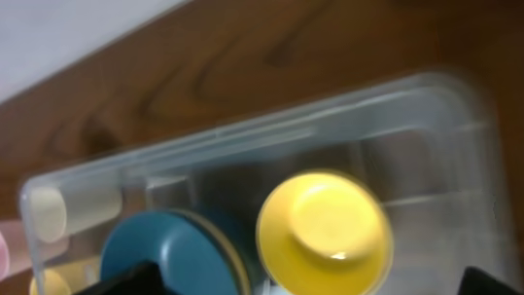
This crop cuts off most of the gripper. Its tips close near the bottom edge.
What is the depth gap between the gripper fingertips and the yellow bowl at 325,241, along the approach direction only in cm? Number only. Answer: 18.4
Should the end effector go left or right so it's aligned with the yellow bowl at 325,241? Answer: right
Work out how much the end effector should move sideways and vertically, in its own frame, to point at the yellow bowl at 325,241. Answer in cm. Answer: right 1.7; down 11.9
